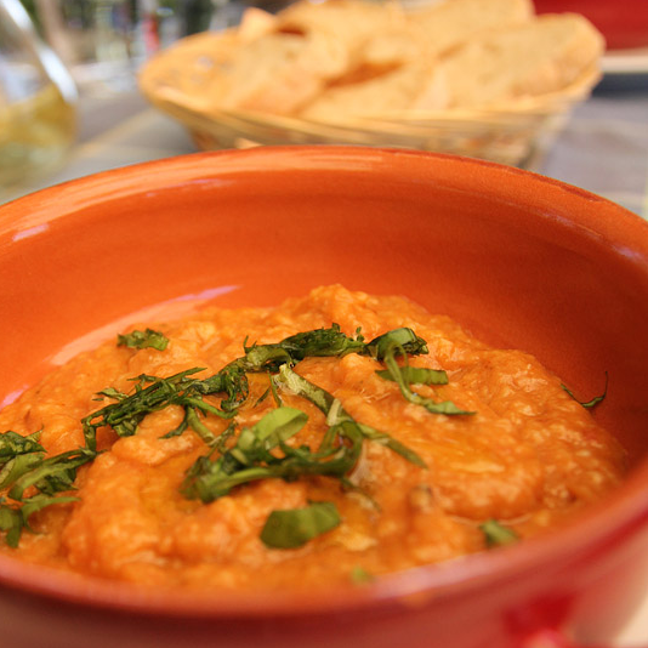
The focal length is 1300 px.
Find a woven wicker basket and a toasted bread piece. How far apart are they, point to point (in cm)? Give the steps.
Woven wicker basket: pixel (399, 128), depth ≈ 56.0 cm
Toasted bread piece: pixel (522, 61), depth ≈ 63.2 cm
Difference in the image plane ≈ 8.3 cm
Depth difference = 63.2 − 56.0 = 7.2 cm
Straight-line distance = √(difference in the image plane² + depth difference²) = √(8.3² + 7.2²) = 11.0 cm
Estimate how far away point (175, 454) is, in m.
0.416
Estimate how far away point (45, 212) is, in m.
0.479
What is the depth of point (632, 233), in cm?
43.0
